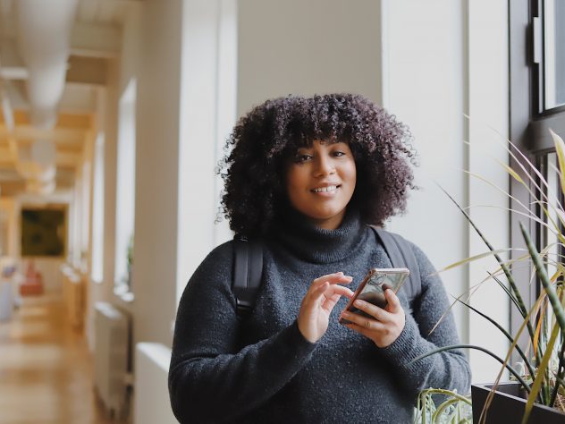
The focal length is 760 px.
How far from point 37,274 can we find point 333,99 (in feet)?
79.6

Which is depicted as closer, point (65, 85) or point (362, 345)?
point (362, 345)

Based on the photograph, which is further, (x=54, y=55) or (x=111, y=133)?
(x=111, y=133)

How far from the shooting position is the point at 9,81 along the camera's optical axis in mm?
8708

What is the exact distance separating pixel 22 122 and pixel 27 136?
709 millimetres

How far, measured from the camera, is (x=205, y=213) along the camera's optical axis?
4.29 meters

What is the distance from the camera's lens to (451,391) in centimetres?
155

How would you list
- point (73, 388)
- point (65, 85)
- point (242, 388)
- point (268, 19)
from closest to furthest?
point (242, 388), point (268, 19), point (73, 388), point (65, 85)

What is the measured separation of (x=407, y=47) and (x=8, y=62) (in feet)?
19.7

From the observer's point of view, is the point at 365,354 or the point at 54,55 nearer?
the point at 365,354

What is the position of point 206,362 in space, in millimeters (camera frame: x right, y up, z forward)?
(-154, -306, 1544)

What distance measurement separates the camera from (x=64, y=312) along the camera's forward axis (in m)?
16.4

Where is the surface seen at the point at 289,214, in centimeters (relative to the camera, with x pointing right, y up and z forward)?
(2, -1, 171)

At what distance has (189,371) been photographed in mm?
1554

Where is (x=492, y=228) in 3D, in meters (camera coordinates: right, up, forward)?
(0.60, -0.05, 2.15)

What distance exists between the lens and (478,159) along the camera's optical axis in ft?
7.18

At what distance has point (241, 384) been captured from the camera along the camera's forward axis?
1499 mm

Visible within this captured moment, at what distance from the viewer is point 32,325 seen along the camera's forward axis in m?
13.8

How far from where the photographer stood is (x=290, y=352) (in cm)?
145

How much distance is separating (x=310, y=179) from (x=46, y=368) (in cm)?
795

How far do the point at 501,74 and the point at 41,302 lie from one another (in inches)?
750

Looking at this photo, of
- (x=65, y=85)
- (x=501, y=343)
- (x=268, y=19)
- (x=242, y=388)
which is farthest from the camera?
(x=65, y=85)

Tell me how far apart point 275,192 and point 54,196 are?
2488 centimetres
